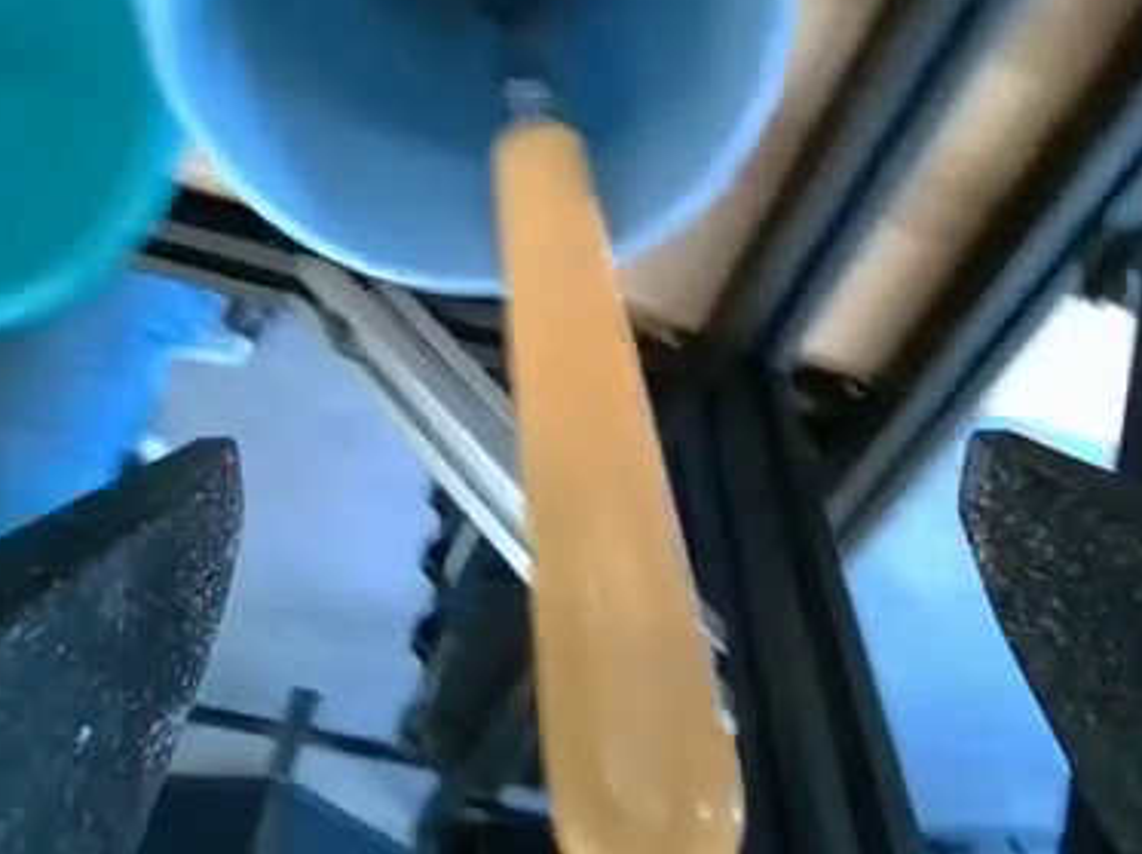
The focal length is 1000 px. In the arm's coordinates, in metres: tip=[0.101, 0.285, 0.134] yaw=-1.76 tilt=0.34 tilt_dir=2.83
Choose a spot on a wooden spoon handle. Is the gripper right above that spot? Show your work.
Wooden spoon handle: pixel (589, 460)
Where the gripper would land: (605, 432)
Error right in the image: about -0.002 m
Error up in the image: about -0.002 m
Image right, in the arm's axes = (cos(yaw), sin(yaw)) = (cos(-1.76), sin(-1.76)) = (-0.188, -0.982)
Image up, in the arm's axes = (-sin(yaw), cos(yaw)) = (0.982, -0.188)
Move = error right * image right + error up * image up = -0.002 * (-0.188, -0.982) + (-0.002) * (0.982, -0.188) = (-0.002, 0.002) m
Target = tip + move = (0.101, 0.285) + (-0.002, 0.002) = (0.099, 0.287) m
Length of the move = sqrt((-0.002)^2 + 0.002^2) = 0.003 m
Lined up (within 0.02 m)? 0.003 < 0.02, so yes
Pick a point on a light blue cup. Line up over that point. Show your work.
Light blue cup: pixel (451, 4)
Where the gripper would land: (605, 432)
Error right in the image: about -0.027 m
Error up in the image: about 0.005 m
Image right, in the arm's axes = (cos(yaw), sin(yaw)) = (cos(-1.76), sin(-1.76)) = (-0.188, -0.982)
Image up, in the arm's axes = (-sin(yaw), cos(yaw)) = (0.982, -0.188)
Move = error right * image right + error up * image up = -0.027 * (-0.188, -0.982) + 0.005 * (0.982, -0.188) = (0.010, 0.026) m
Target = tip + move = (0.101, 0.285) + (0.010, 0.026) = (0.111, 0.311) m
Length of the move = sqrt(0.010^2 + 0.026^2) = 0.028 m
Lined up before the move (within 0.02 m)? 0.028 >= 0.02, so no
